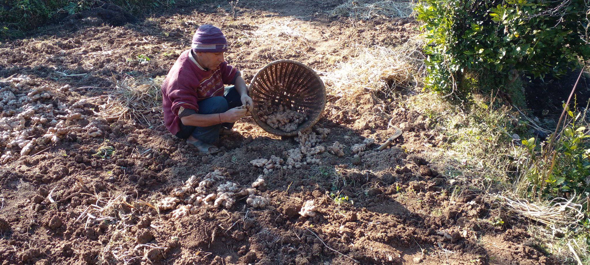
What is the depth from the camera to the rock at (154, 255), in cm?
254.1
